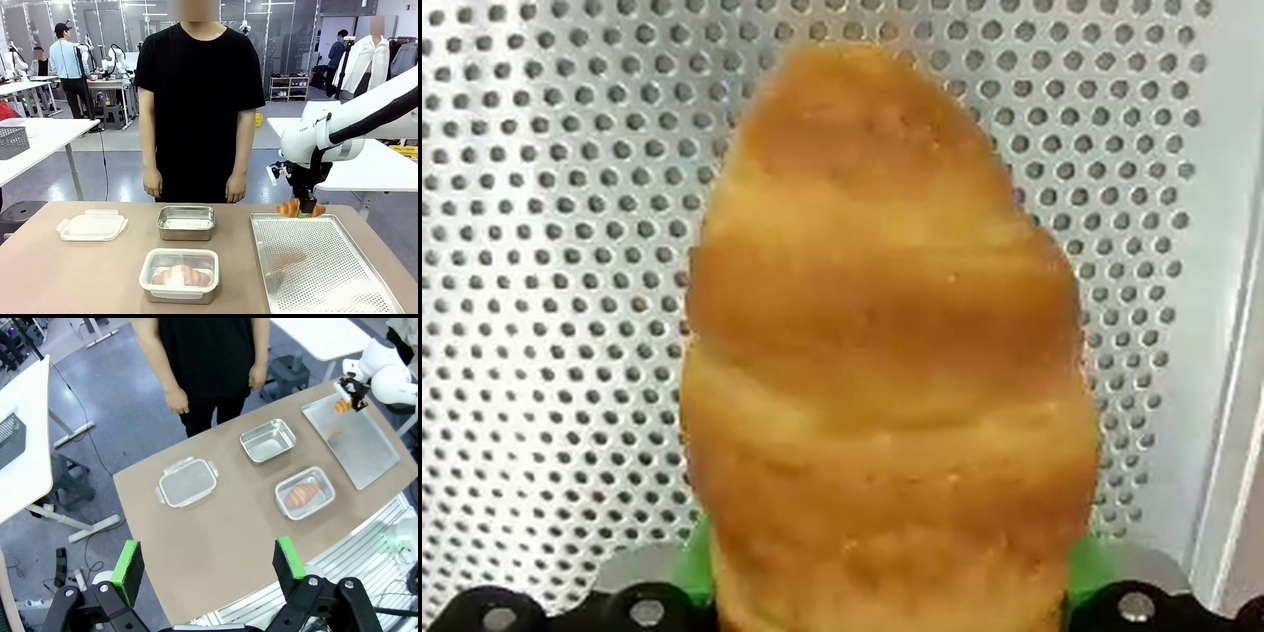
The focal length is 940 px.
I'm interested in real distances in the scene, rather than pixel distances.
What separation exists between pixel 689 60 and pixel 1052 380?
0.146m

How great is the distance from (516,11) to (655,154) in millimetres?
49

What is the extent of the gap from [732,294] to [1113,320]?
0.174 metres

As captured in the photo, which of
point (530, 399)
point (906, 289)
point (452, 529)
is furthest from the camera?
point (452, 529)

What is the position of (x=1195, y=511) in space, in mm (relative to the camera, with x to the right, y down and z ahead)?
(109, 63, 277)

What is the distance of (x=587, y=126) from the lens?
0.721 ft

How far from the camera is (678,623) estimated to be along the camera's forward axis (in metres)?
0.103

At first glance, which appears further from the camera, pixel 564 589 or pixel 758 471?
pixel 564 589

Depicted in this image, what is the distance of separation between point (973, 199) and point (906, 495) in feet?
0.101

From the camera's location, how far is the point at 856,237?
9.2cm

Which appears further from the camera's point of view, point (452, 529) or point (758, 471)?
point (452, 529)

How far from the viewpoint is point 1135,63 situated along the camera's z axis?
21.6 cm

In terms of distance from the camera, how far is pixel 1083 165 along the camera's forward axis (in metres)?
0.226

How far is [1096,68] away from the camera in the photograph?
21.4cm

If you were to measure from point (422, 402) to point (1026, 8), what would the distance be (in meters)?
0.199

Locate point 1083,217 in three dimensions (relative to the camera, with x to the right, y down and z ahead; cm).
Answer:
(6.1, -2.5, 23.2)

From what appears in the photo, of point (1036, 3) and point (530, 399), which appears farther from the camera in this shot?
point (530, 399)

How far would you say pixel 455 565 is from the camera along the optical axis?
28.7 centimetres

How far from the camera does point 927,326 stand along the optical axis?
9.2 centimetres

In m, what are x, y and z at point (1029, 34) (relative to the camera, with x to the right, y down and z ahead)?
(0.044, -0.066, 0.212)

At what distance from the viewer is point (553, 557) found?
28.3 centimetres

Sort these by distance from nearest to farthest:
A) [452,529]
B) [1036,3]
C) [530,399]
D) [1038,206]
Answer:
1. [1036,3]
2. [1038,206]
3. [530,399]
4. [452,529]
